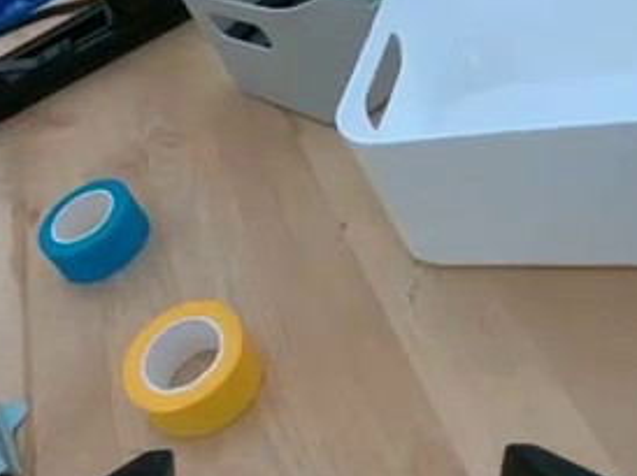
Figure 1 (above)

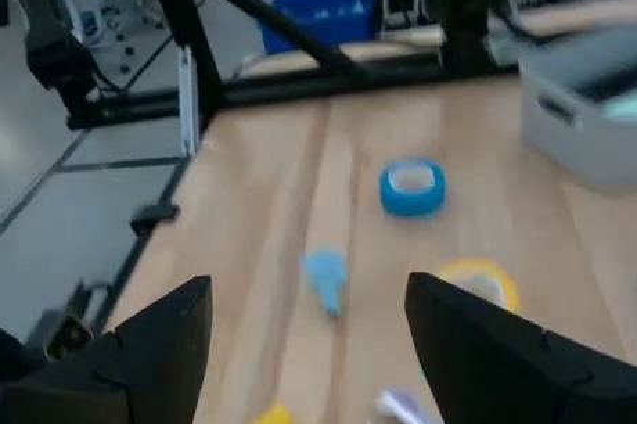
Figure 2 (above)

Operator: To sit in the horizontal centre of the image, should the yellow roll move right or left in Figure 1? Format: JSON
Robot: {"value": "right"}
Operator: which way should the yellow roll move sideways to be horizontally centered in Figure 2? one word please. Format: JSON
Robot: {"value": "left"}
